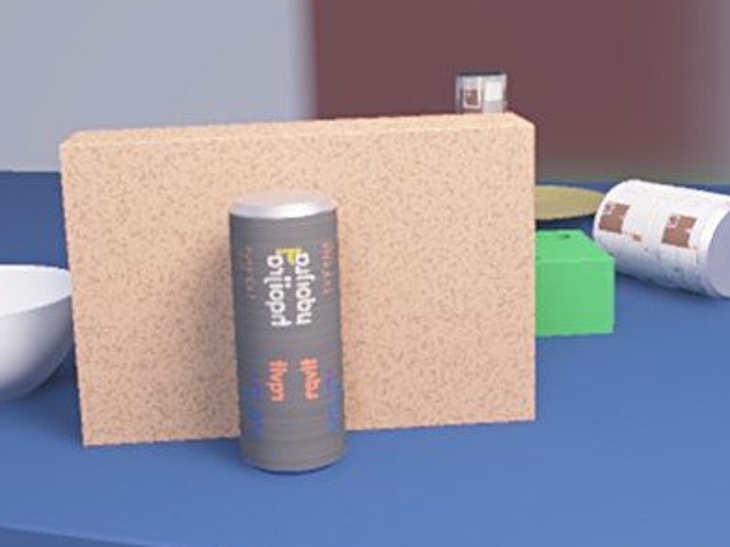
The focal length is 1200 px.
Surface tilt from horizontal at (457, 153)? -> 90°
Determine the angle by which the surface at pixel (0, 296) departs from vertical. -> 12°
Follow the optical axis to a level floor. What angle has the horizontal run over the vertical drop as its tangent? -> 76°
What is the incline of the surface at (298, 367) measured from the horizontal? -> 90°
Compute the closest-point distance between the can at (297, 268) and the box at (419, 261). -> 0.4 centimeters
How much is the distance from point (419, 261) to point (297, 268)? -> 8.7 centimeters
